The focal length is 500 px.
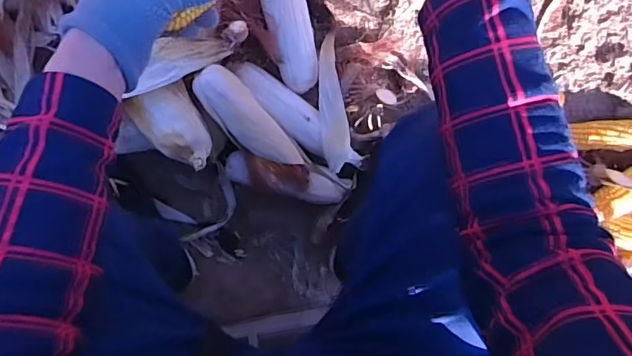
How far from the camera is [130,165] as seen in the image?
701mm

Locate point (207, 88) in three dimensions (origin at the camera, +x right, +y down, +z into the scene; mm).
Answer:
(-137, -114, 632)

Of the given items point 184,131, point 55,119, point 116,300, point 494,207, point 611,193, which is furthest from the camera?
point 611,193

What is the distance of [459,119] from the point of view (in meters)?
0.34

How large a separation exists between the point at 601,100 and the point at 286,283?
1.857ft

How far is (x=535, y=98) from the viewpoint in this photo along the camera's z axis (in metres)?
0.32

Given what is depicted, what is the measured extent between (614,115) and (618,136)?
1.65 inches

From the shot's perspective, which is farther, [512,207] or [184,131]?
[184,131]

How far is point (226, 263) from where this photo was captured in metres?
0.77

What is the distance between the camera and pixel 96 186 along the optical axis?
0.31 meters

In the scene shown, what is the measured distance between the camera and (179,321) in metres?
0.42

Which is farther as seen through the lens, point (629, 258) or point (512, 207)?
point (629, 258)

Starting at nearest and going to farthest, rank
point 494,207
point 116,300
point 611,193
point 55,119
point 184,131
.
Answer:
point 55,119, point 494,207, point 116,300, point 184,131, point 611,193

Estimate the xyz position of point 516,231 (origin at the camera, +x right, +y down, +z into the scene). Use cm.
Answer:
(12.6, 3.4, 31.3)

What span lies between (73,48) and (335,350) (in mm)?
309

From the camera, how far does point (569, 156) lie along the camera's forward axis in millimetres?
324

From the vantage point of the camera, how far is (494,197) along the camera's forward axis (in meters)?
0.33

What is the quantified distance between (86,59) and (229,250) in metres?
0.49

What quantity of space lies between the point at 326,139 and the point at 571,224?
42.5cm

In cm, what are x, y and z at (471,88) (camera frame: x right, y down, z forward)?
(10.4, -6.0, 33.5)

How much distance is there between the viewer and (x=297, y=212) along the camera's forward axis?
30.11 inches

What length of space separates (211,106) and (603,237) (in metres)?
0.47

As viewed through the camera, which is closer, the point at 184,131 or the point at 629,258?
the point at 184,131
